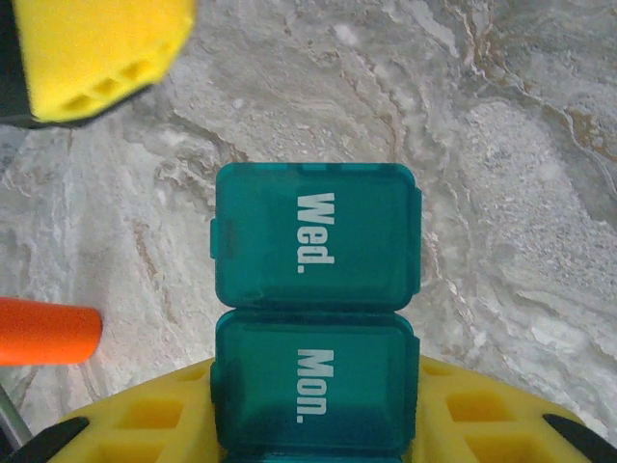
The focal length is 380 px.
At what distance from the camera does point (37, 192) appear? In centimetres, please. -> 47
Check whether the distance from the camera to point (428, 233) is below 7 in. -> no
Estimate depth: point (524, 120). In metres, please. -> 0.23
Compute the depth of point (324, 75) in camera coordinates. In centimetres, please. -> 32
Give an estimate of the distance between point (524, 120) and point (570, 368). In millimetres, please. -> 147
